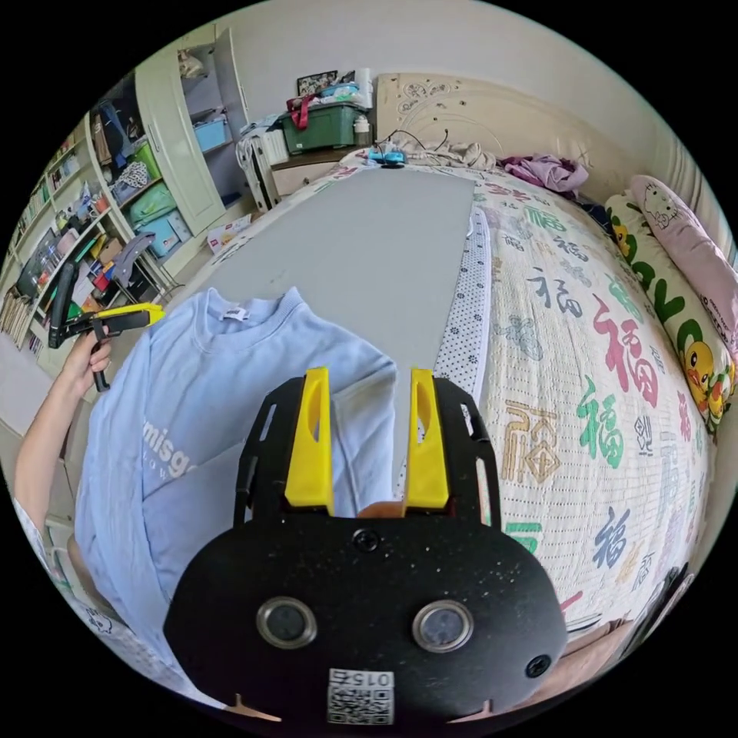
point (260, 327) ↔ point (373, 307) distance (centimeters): 16.6
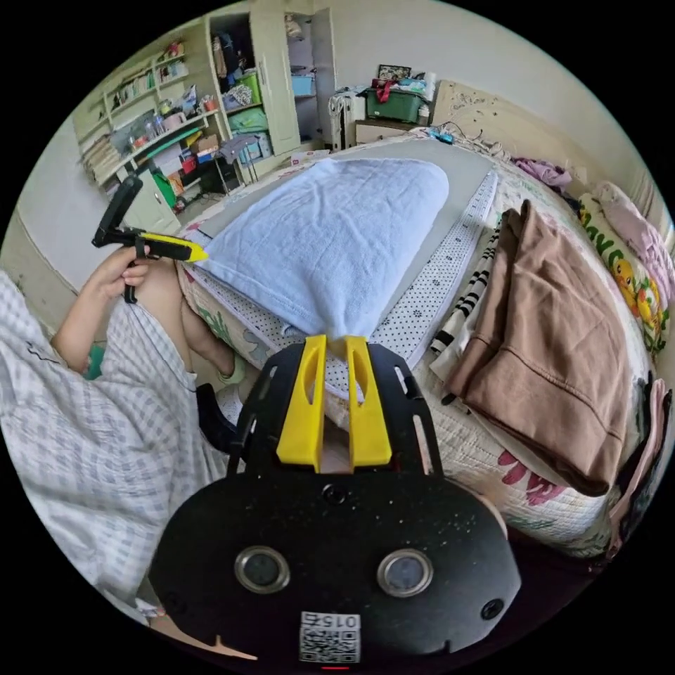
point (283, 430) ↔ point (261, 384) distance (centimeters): 2.7
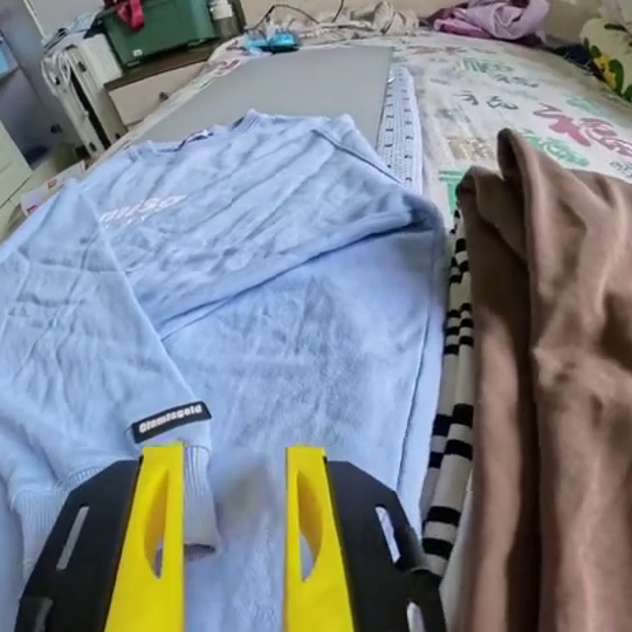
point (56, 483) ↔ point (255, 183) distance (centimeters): 36.2
